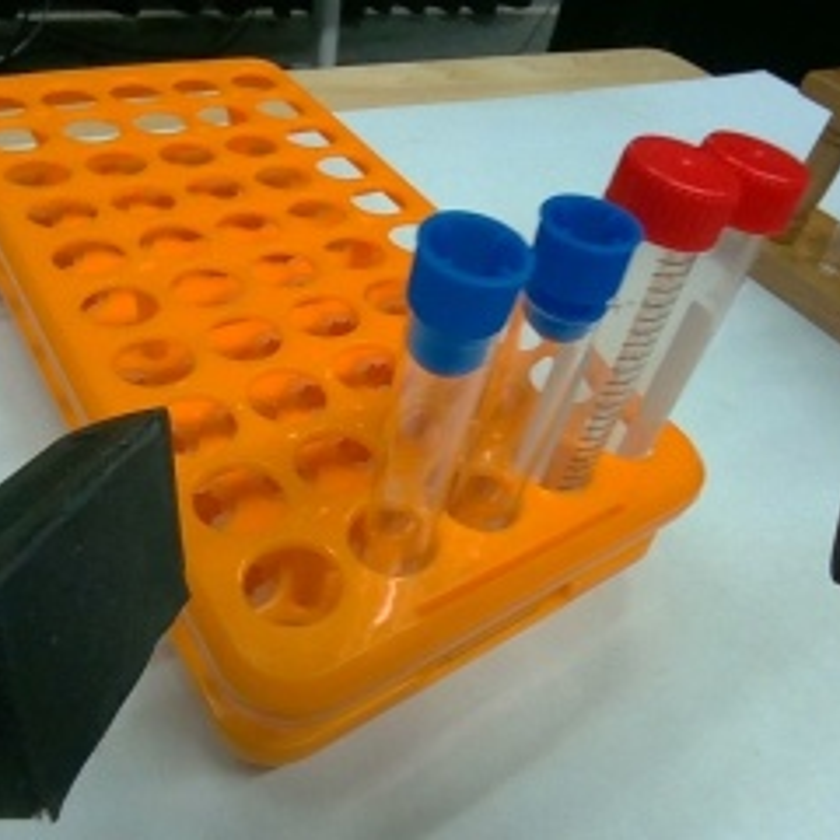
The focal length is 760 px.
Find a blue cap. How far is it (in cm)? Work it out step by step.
Pixel: (470, 260)
Edge pixels: (451, 372), (481, 214)
Apparent size = √((481 - 451)² + (372 - 214)²) = 161 px
Actual size ≈ 2.3 cm
Depth = focal length · actual size / apparent size = 760 · 2.3 / 161 = 10.9 cm
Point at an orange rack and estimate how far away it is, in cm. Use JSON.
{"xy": [194, 218], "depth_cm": 21.9}
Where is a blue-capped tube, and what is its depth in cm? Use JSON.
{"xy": [589, 236], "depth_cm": 12.0}
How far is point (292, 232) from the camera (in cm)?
22.2
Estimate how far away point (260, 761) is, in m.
0.15
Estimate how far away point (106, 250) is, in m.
0.20
